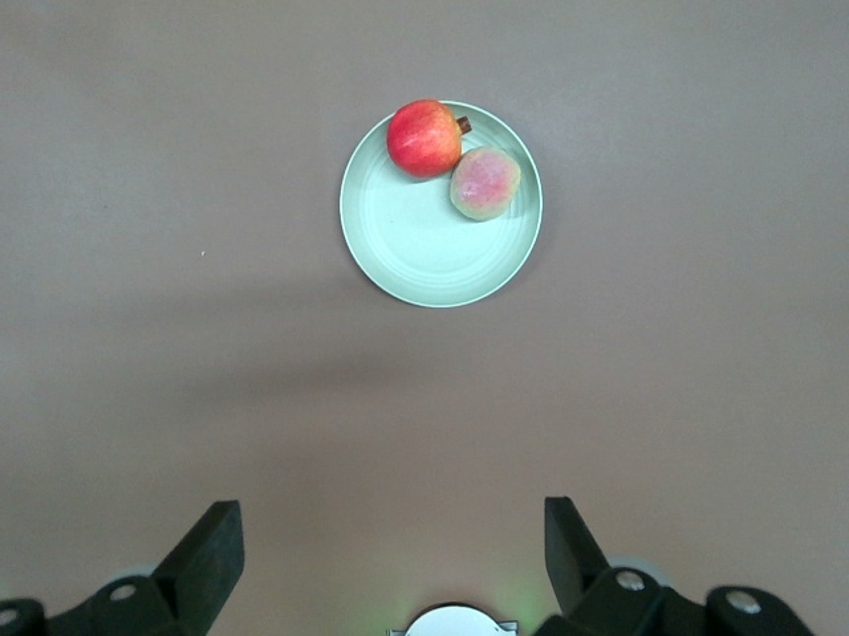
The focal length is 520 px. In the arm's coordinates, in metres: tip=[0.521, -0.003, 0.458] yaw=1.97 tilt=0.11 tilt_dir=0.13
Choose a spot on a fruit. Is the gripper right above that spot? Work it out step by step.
Fruit: pixel (422, 135)
Going straight down, the gripper lands at: (425, 289)
Gap right in the image ≈ 0.001 m
Gap up in the image ≈ 0.162 m
Image right, in the arm's axes = (cos(yaw), sin(yaw)) = (cos(1.97), sin(1.97)) = (-0.389, 0.921)
Image up, in the arm's axes = (-sin(yaw), cos(yaw)) = (-0.921, -0.389)
Move = gap right × image right + gap up × image up = 0.001 × (-0.389, 0.921) + 0.162 × (-0.921, -0.389) = (-0.150, -0.062) m
New position = tip + move = (0.521, -0.003) + (-0.150, -0.062) = (0.371, -0.065) m
Length of the move = √((-0.150)² + (-0.062)²) = 0.162 m
Lined up (within 0.02 m)? 0.162 ≥ 0.02, so no
